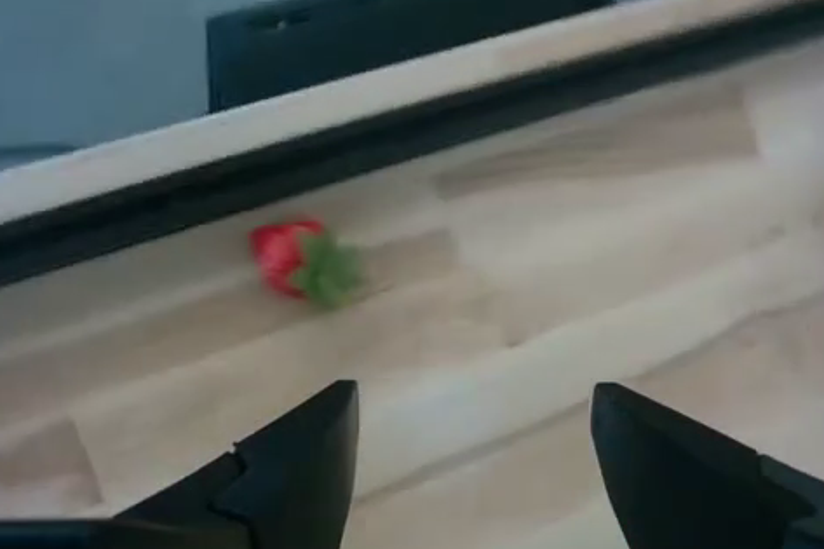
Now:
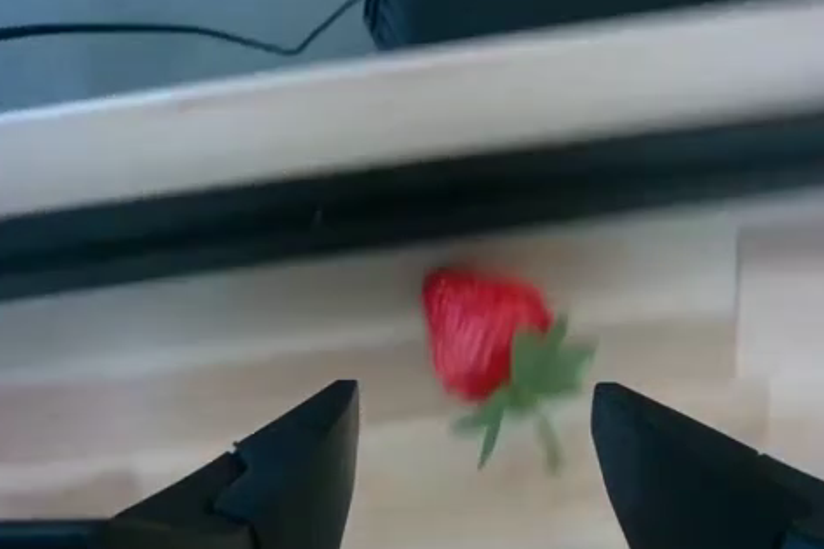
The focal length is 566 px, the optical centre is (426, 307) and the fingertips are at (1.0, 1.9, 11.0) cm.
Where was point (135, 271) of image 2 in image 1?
[57, 260]
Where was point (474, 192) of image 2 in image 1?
[267, 173]
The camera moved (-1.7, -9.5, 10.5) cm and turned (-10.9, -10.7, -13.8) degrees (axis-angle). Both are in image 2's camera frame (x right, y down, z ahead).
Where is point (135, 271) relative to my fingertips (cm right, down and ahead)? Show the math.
Match in image 1: (57, 260)
Lens distortion: small
Without the rotation = (57, 260) rotated by (10.9, 10.7, 13.8) degrees = (212, 87)
Shift in y = 87 − 271 = -184 px
Pixels from centre = 87 − 307 = -220 px
Depth = (focal length × move down − pixels from centre × move ahead) / shift = (566 × (-9.5) − (-220) × 10.5) / (-184) = (-5377 − (-2310)) / (-184) = -3067 / (-184) = 16.7 cm
Right of the camera = (x − centre x) × depth / focal length = (135 − 426) × 16.7 / 566 = -8.6 cm
Down from the camera = (y − centre y) × depth / focal length = (271 − 307) × 16.7 / 566 = -1.1 cm
Offset = (right, down, depth) − fingertips = (-8.6, -1.1, 16.7) − (1.0, 1.9, 11.0) = (-9.6, -3.0, 5.7) cm
Is that point where the fingertips would close? no
